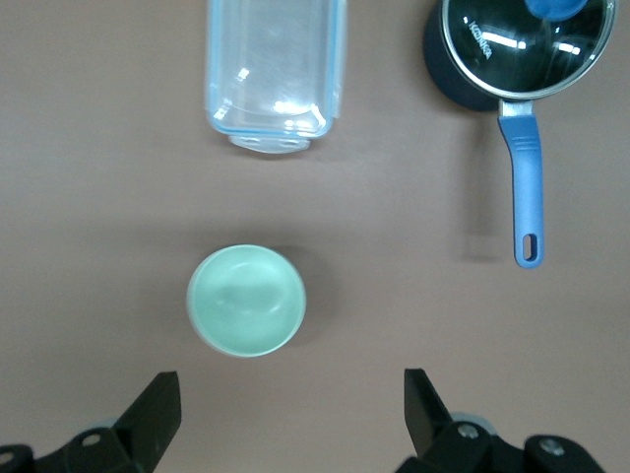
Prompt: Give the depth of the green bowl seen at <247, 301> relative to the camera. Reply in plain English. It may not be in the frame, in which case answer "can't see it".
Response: Depth: 48.8 centimeters.

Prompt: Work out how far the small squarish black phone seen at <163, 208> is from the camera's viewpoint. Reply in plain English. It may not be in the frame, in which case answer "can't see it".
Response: can't see it

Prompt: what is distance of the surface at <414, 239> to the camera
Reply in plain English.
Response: 48.4 centimeters.

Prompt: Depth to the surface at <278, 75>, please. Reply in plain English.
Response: The surface at <278, 75> sits about 43.2 centimeters away.

